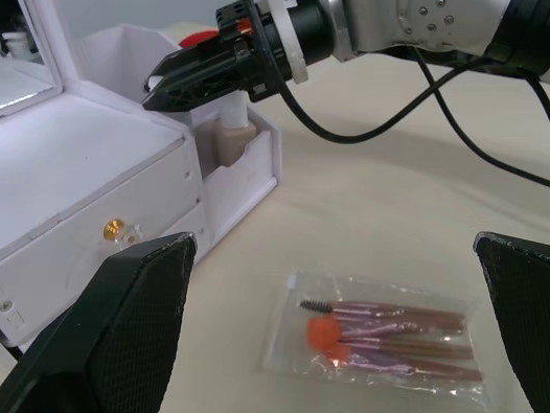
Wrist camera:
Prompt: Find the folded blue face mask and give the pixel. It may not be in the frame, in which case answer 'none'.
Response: none

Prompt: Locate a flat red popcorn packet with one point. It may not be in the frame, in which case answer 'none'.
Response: none

